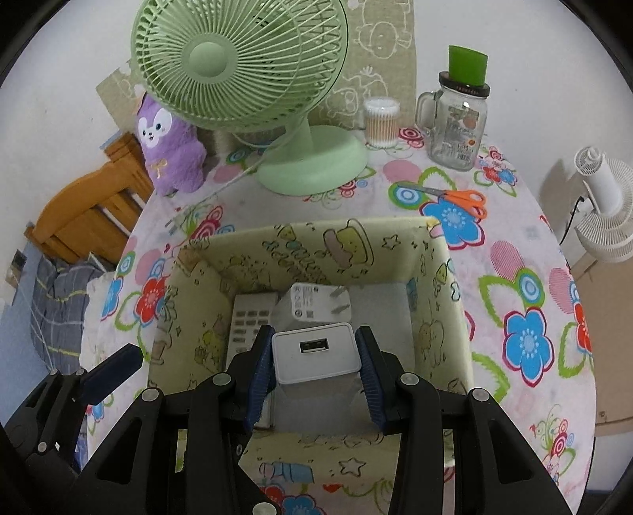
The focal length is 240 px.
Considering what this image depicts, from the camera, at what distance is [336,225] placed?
0.521 ft

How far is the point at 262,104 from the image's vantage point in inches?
7.06

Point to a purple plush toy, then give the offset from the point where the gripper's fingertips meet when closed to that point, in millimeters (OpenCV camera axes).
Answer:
(170, 146), offset (-238, -241, 181)

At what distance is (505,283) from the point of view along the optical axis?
8.15 inches

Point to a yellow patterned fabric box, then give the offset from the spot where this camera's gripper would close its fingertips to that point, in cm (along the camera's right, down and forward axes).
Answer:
(439,253), offset (7.7, -4.8, 0.9)

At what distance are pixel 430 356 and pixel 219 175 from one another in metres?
0.417

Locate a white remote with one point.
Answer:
(249, 317)

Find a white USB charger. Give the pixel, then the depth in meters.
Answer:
(316, 352), 0.106 meters

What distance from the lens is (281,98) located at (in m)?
0.176

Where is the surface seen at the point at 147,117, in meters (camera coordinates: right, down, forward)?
(-0.285, -0.262, 0.279)

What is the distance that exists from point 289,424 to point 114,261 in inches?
36.81

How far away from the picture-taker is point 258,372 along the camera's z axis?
84 millimetres

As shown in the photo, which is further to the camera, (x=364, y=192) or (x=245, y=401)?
(x=364, y=192)

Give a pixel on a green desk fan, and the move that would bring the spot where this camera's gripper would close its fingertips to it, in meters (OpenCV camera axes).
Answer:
(245, 79), offset (-0.058, -0.195, 0.021)

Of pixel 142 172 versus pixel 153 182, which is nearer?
pixel 153 182

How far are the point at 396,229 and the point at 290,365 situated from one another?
0.110m

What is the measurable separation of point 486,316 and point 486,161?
28.3 cm

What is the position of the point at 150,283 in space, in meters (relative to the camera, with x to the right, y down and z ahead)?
(-0.238, 0.018, 0.296)

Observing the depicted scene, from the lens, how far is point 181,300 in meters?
0.165

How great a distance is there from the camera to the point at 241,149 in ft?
1.377

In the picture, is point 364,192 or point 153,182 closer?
point 364,192

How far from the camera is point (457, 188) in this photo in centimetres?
28.3

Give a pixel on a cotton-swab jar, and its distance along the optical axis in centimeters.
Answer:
(381,123), 30.8 centimeters
